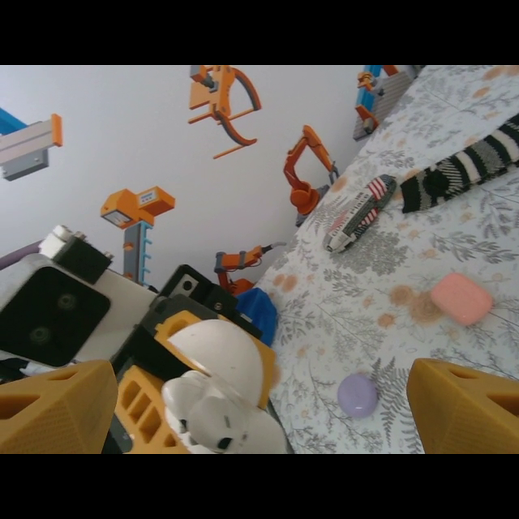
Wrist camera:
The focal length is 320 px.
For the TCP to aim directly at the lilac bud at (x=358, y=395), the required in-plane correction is 114 millimeters right and 237 millimeters down.
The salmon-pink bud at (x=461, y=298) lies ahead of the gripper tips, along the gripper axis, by 217 millimeters.
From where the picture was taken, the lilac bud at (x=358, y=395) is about 374 millimeters away.
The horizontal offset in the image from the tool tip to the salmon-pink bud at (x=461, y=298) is 214 millimeters right.
